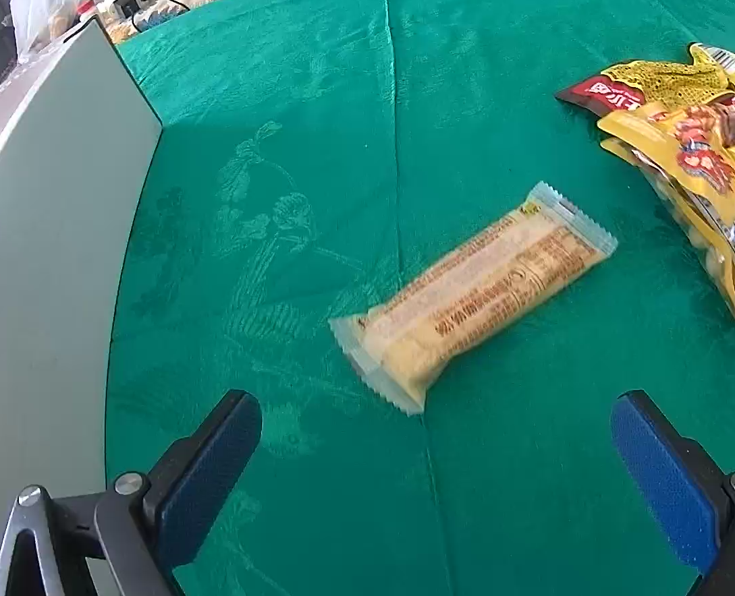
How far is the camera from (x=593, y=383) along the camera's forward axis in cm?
13.1

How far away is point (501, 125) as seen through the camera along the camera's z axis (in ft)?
0.618

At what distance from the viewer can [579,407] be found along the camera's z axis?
0.129 metres

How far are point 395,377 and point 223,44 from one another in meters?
0.311

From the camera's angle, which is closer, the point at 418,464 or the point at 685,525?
the point at 685,525

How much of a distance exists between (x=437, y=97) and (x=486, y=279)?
0.122m

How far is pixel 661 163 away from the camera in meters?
0.112

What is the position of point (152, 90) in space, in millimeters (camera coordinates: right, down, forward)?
(-186, -165, 282)

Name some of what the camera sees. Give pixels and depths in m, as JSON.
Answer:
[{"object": "wrapped wafer bar", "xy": [476, 294], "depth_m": 0.137}, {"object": "green bedspread", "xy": [360, 94], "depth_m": 0.219}]

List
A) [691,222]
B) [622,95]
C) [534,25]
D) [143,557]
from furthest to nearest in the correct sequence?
1. [534,25]
2. [622,95]
3. [691,222]
4. [143,557]

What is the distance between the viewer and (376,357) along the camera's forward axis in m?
0.137

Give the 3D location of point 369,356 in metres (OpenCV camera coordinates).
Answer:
(0.000, 0.020, 0.138)

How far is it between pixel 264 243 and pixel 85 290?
0.333 feet

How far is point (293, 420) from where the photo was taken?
0.495ft

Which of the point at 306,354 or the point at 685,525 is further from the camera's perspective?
the point at 306,354

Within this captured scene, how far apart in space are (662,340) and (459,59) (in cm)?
19.3

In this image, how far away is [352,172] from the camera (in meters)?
0.194

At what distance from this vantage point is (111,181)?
7.98 inches
